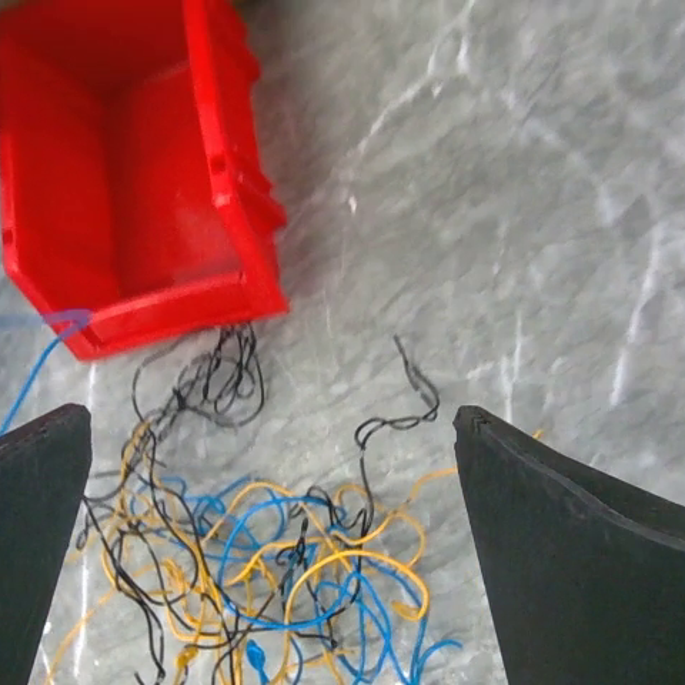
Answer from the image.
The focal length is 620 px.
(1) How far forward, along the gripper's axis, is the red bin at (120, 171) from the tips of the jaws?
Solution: 0.233 meters
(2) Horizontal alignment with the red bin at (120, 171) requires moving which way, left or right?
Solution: Left
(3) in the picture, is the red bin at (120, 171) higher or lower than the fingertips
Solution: Higher
